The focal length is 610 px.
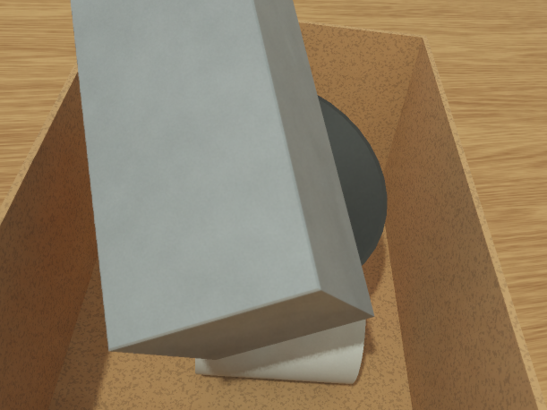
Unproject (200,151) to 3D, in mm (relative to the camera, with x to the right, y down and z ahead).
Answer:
(-29, -21, 245)

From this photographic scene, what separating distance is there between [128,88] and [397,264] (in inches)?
12.48

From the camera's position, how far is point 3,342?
323 mm

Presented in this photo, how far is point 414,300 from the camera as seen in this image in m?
0.46

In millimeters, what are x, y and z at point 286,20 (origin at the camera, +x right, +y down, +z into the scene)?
(7, -97, 322)

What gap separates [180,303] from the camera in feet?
0.76

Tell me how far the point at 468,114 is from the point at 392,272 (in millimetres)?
304

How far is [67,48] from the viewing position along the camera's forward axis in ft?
2.48

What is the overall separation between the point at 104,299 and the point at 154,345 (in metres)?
0.03

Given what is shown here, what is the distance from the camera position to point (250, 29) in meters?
0.25

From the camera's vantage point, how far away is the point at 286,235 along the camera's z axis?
22.2 cm

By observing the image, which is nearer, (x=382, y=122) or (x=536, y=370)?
(x=536, y=370)

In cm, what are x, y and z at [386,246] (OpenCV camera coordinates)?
(10.4, 3.8, 55.6)

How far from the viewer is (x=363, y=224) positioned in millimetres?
388

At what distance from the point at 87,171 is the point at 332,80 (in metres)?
0.22

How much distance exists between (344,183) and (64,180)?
0.601 feet

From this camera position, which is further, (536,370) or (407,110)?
(407,110)

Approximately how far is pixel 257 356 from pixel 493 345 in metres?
0.15

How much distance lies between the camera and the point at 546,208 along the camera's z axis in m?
0.62

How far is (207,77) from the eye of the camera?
254 millimetres
